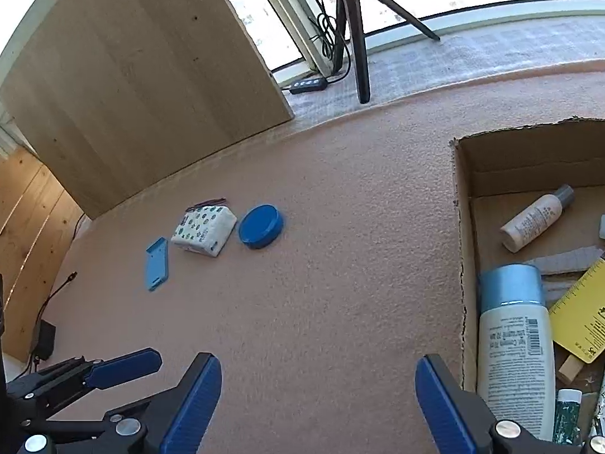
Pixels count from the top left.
Prompt: In this wrist-camera image, is the blue disc farther from the camera than the grey cap located at 565,194 or closer to it?
Response: farther

Prompt: In the photo, is the blue disc right or left of the grey cap located at 565,194?
Response: left

Prompt: In camera terms, the target is the white bottle located at 515,360: what left/right, up/down and forward/back move should the grey cap located at 565,194 make to get there? Report lengths in millimetres. No need to be exact. Positive means left and down and forward.
Response: +75, +105, -41

Prompt: Is the blue disc narrow enough relative to a 20 mm gripper opening?
Response: no

Prompt: In the image, is the blue disc down or up with respect to the white bottle?
Response: up

